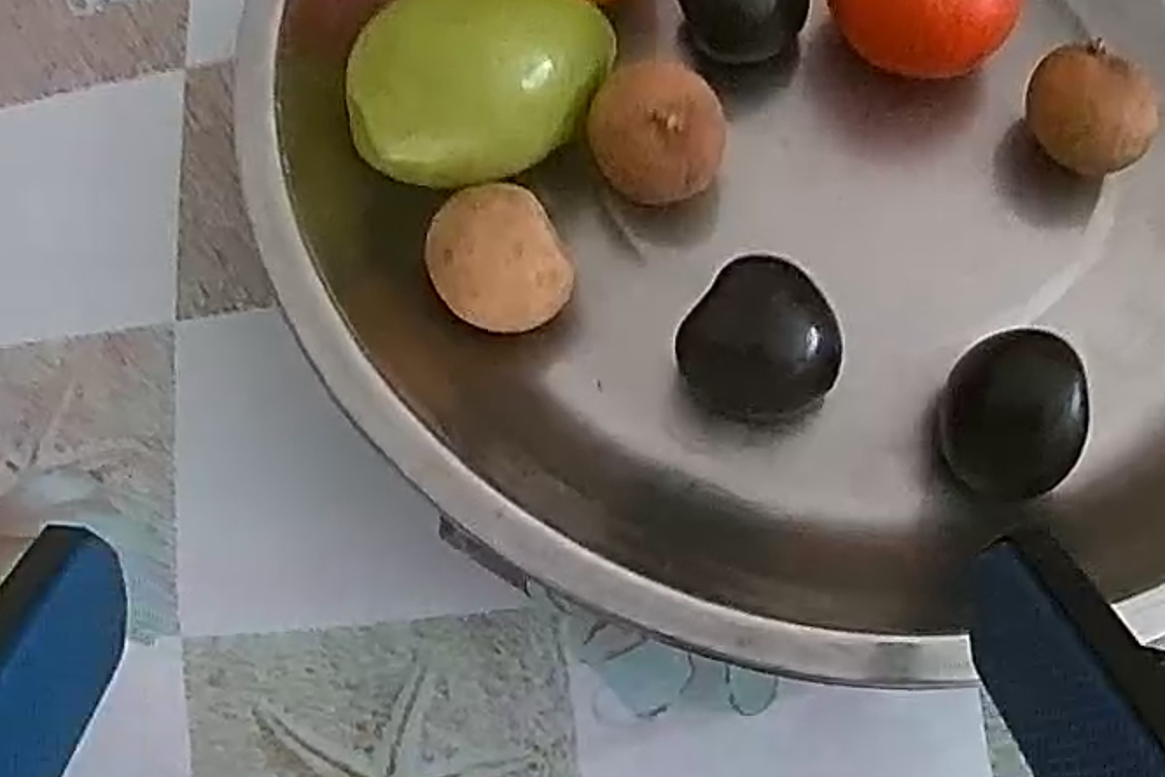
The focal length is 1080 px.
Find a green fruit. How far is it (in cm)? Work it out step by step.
Position in the image: (480, 67)
Edges: (347, 78), (600, 78)
Apparent size = 600 - 347 = 253 px
Actual size ~ 4.5 cm
Distance = focal length * actual size / apparent size = 1080 * 4.5 / 253 = 19.2 cm
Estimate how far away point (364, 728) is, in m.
0.163
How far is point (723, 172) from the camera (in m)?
0.204
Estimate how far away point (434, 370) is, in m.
0.175
